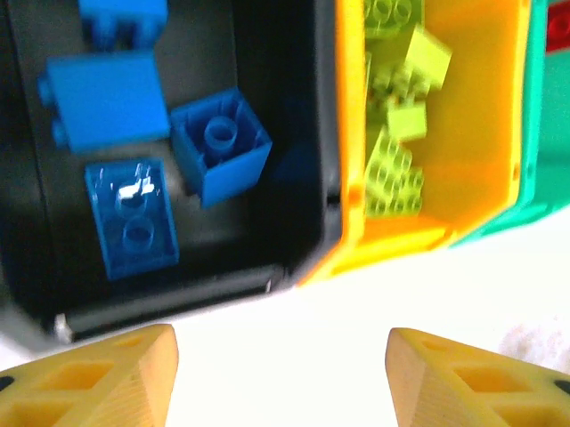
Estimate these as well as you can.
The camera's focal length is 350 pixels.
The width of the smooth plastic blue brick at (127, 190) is 3.1 cm.
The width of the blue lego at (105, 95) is 4.0 cm.
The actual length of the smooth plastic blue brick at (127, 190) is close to 5.0 cm.
